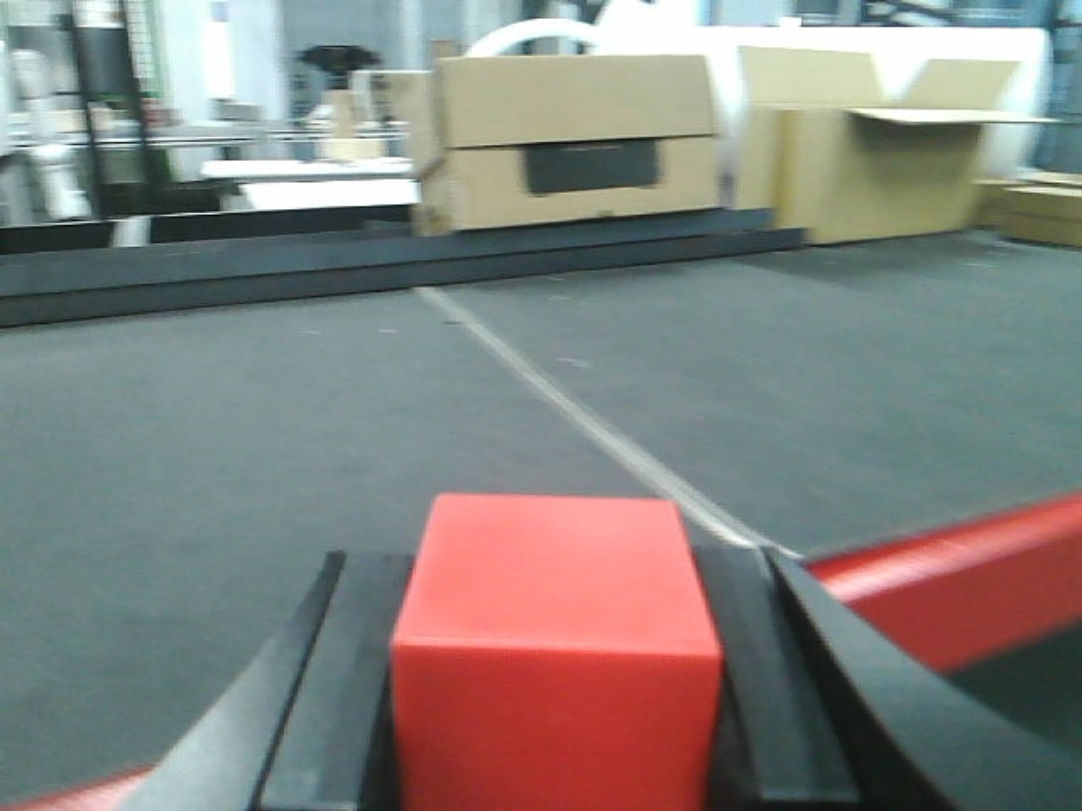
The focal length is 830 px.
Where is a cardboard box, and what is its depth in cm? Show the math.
Location: (519, 139)
Edge pixels: (411, 148), (716, 126)
Size in pixels = sqrt((716 - 411)^2 + (148 - 126)^2) = 306 px
True size: about 49.3 cm
Depth = focal length * true size / size in pixels = 830 * 49.3 / 306 = 133.7 cm
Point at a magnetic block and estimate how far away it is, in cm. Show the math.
Location: (558, 651)
Edge pixels: (393, 653), (721, 653)
Size in pixels = 721 - 393 = 328 px
True size: about 3.3 cm
Depth = focal length * true size / size in pixels = 830 * 3.3 / 328 = 8.4 cm
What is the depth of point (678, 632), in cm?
8.6
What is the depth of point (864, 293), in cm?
122.4
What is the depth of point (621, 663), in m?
0.084
